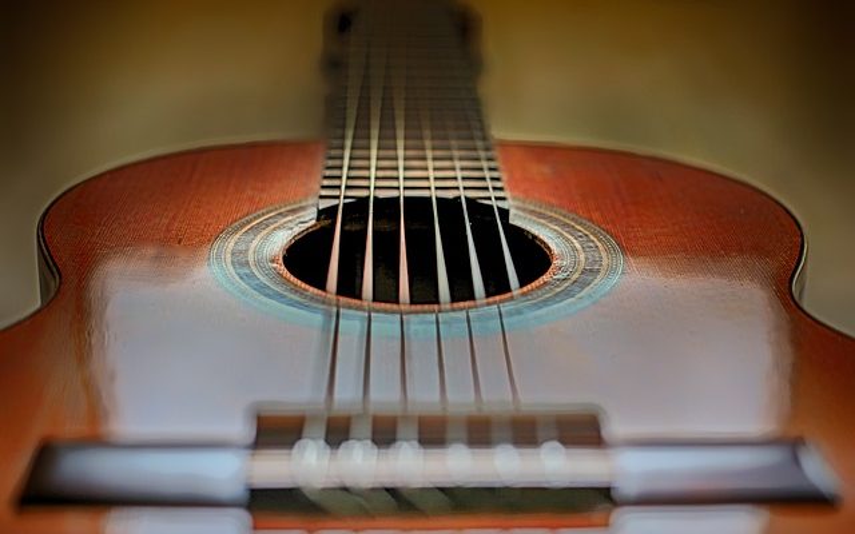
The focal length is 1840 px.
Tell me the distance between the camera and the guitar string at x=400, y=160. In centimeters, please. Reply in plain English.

61.6 cm, roughly.

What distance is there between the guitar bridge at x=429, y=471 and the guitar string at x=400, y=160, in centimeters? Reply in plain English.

Roughly 19.8 cm.

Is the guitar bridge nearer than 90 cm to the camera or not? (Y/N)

Y

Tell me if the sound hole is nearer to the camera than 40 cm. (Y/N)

N

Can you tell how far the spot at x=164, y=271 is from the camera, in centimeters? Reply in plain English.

Somewhere near 54.2 cm.

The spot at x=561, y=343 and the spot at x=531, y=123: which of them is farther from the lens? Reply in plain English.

It would be the spot at x=531, y=123.

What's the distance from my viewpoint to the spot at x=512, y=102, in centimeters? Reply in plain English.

Maybe 83.9 cm.

